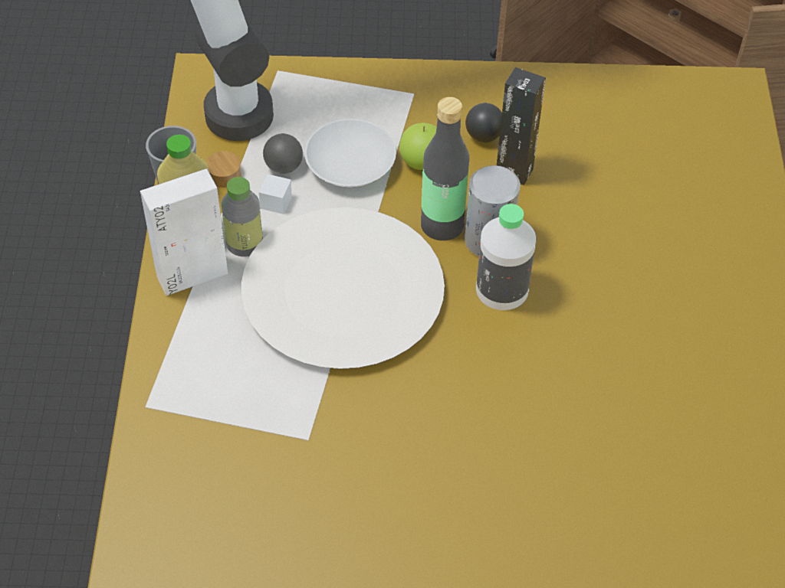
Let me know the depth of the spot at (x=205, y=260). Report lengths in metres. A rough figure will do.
1.9 m
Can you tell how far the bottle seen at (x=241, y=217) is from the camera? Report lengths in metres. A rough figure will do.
1.9 m
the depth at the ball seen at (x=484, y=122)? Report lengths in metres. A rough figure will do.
2.0 m
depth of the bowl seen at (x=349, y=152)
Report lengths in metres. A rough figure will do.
2.0 m
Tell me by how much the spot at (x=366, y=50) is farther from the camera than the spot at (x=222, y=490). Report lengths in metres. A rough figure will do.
1.8 m
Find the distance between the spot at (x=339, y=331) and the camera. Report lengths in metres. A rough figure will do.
1.8 m
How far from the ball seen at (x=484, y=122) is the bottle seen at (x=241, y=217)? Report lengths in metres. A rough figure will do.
0.4 m
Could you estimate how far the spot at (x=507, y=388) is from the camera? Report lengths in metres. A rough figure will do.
1.8 m
